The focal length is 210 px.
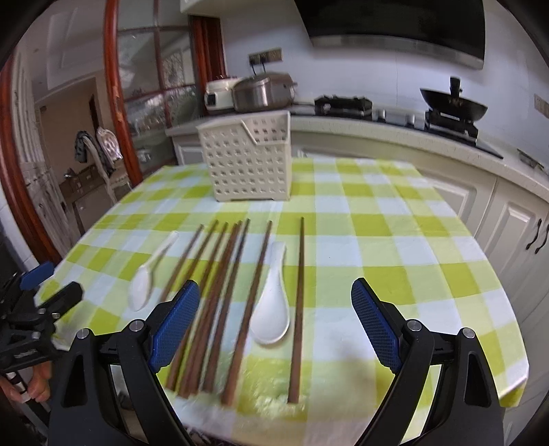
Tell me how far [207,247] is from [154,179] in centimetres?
43.5

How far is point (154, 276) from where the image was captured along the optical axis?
248mm

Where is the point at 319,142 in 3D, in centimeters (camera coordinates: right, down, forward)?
(14.1, -27.0, 63.6)

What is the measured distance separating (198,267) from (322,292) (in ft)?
0.512

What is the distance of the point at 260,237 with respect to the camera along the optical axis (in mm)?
298

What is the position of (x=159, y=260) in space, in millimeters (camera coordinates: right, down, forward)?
(-169, 49, 273)

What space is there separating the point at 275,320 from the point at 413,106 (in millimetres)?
1164

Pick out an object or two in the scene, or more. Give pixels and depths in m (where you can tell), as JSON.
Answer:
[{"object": "black wok", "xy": [452, 106]}, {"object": "dark brown wooden chopsticks", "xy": [226, 302], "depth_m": 0.211}, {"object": "cream perforated plastic utensil holder", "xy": [248, 161], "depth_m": 0.338}, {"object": "green-and-white checked tablecloth", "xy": [394, 219], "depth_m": 0.302}]

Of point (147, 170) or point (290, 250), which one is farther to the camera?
point (147, 170)

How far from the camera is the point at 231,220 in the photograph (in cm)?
34.0

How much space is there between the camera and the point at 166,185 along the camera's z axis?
0.510 m

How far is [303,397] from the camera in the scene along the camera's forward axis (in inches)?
5.03

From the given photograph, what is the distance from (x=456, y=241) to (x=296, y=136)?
57.4 cm

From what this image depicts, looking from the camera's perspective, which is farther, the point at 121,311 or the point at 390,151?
the point at 390,151

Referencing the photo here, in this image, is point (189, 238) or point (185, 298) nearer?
point (185, 298)

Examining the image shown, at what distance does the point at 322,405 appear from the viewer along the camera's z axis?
0.120 metres

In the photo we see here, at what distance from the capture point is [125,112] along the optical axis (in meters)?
0.859

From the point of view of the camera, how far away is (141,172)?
1.117 meters
